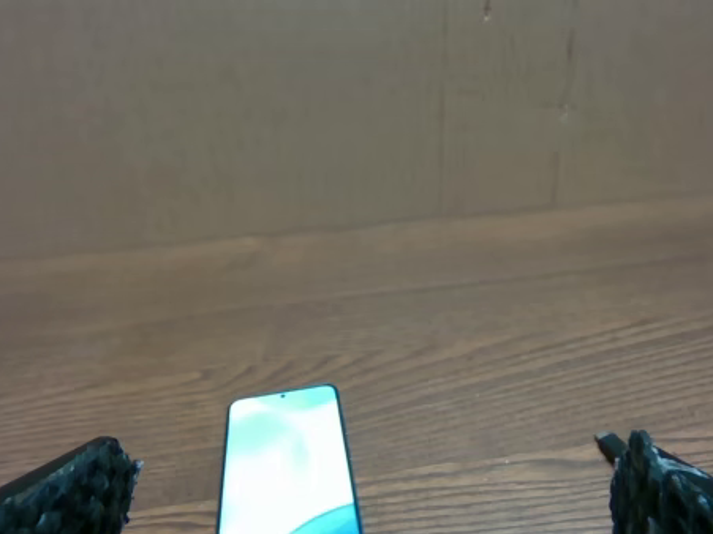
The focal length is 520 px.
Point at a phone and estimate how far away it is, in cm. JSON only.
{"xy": [288, 520], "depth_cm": 27.0}
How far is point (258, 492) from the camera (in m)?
0.286
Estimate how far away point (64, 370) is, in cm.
40.7
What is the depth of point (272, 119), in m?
0.562
